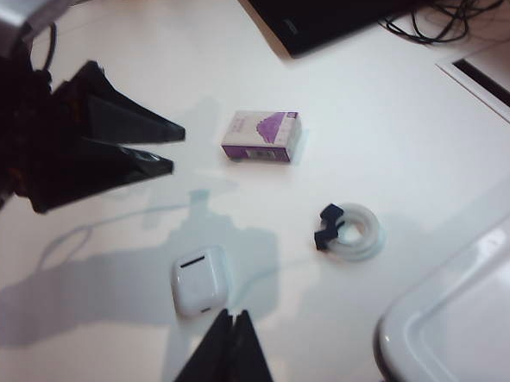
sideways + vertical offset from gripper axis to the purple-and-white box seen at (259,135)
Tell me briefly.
Go 11 millimeters left and 99 millimeters down.

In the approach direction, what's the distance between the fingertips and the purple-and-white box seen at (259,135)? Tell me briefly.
Roughly 309 millimeters.

